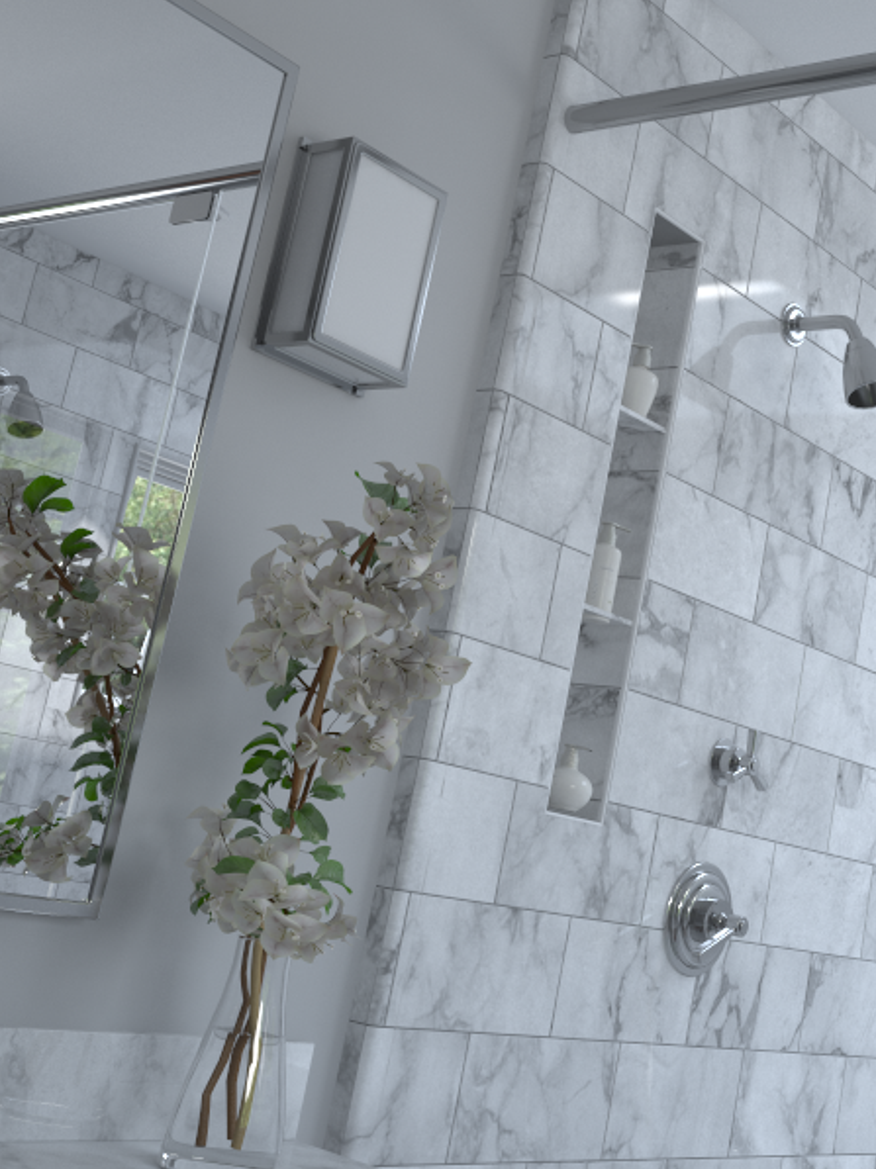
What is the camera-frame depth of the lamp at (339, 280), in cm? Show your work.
Edge pixels: (377, 151), (322, 379)
True span parallel to the image plane ≈ 27.8 cm
Span in pixels = √((377 - 322)² + (379 - 151)²) = 235 px
Focal length ≈ 1740 px
Distance from the camera = focal length · true span / span in pixels = 1740 · 27.8 / 235 = 205.8 cm
